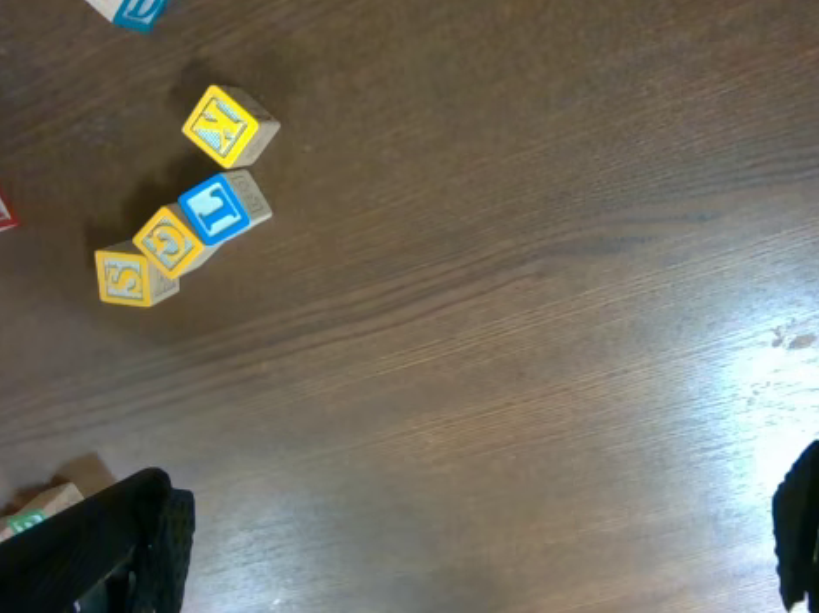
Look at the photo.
**Question:** I want a half-size crop that includes the yellow cube at (168,239). Which half do I discard, left or right?
**Answer:** Right

**Question:** If the wrist turned the camera toward the yellow block at (222,126), would it be turning left or right?
**Answer:** Left

